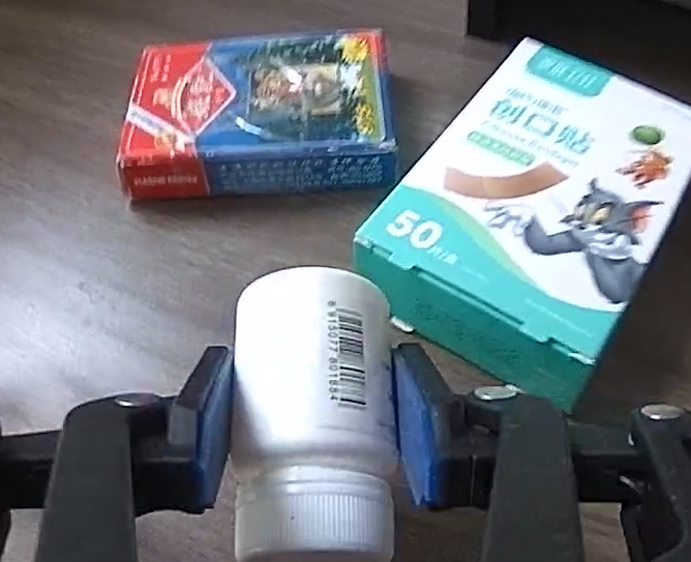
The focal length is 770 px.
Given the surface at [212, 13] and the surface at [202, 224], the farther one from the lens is the surface at [212, 13].
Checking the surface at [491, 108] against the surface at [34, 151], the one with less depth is the surface at [491, 108].
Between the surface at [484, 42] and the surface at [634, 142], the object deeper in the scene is the surface at [484, 42].
